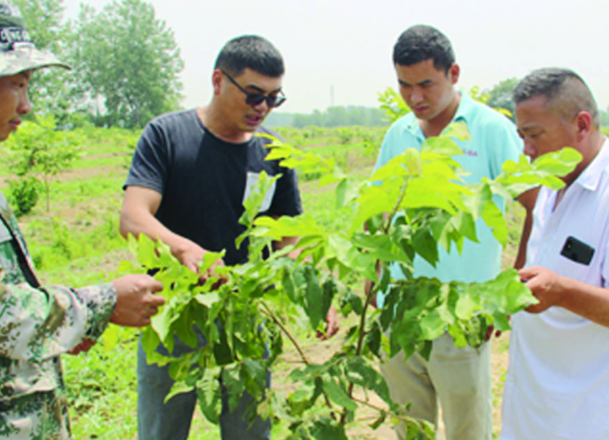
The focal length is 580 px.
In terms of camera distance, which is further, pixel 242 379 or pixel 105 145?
pixel 105 145

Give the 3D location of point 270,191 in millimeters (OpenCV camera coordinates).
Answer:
(-157, -128, 2622)

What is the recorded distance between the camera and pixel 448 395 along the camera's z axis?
8.22 ft

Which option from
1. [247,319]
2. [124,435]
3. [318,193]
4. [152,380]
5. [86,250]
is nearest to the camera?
[247,319]

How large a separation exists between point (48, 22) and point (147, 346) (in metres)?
48.9

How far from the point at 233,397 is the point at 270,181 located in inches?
22.2

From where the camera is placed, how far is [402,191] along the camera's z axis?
4.15 feet

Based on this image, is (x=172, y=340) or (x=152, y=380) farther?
(x=152, y=380)

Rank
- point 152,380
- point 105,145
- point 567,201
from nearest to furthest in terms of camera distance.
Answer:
point 567,201
point 152,380
point 105,145

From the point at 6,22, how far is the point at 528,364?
1.96m

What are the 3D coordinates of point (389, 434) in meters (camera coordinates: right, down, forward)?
(0.58, 1.48, 3.95)

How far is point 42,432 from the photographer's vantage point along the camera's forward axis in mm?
1621

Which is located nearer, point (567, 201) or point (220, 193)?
point (567, 201)

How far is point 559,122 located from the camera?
1901mm

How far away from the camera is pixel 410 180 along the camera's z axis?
4.05 ft

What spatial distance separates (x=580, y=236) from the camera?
1.85 meters

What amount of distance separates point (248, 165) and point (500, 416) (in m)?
2.87

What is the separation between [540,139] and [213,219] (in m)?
1.32

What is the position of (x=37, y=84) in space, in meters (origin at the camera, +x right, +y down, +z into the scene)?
(-19.70, -9.96, 41.77)

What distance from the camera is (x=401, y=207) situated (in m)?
1.30

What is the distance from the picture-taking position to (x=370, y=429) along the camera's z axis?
4.17 m

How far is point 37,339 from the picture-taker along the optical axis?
1.47 m

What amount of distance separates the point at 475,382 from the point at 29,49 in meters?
2.12
